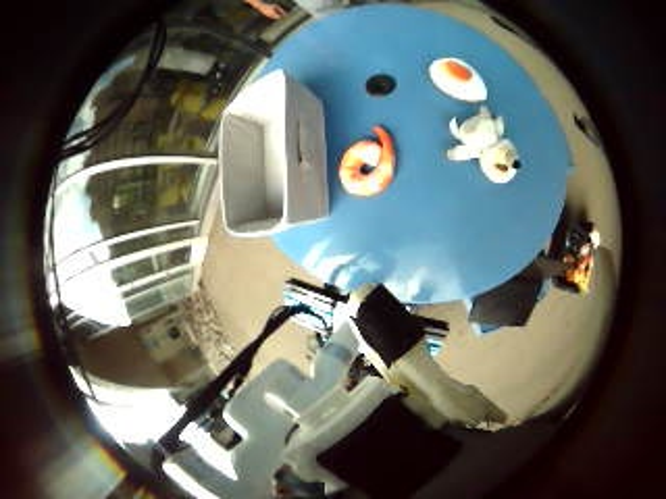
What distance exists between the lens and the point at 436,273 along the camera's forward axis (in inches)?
12.31

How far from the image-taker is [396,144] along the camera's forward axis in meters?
0.284

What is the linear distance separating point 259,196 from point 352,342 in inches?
20.44

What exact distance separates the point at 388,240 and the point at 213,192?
92.18 inches

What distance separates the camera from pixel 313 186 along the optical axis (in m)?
0.325

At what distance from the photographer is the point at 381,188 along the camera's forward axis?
0.300 m

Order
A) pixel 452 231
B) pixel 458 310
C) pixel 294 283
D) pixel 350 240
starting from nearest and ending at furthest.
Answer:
1. pixel 452 231
2. pixel 350 240
3. pixel 294 283
4. pixel 458 310

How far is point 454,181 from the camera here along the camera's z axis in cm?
25.1

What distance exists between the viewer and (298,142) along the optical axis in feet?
0.861

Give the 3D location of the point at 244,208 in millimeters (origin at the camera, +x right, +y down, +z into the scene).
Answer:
(-252, -108, 411)

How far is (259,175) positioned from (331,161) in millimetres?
241

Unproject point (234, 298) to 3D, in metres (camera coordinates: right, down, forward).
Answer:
(-1.747, 0.926, 2.444)

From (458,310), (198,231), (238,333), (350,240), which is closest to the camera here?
(350,240)

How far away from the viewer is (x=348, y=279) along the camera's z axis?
41.8 cm

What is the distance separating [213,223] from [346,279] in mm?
2807

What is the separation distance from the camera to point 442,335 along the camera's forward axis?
1.237 ft

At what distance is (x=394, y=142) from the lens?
0.285 m

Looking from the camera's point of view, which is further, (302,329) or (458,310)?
(302,329)

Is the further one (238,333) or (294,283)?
(238,333)

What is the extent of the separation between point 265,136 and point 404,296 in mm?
629

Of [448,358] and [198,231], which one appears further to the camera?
[198,231]

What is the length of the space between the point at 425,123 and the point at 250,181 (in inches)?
18.71

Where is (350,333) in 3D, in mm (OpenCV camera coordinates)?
(54, 260, 431)
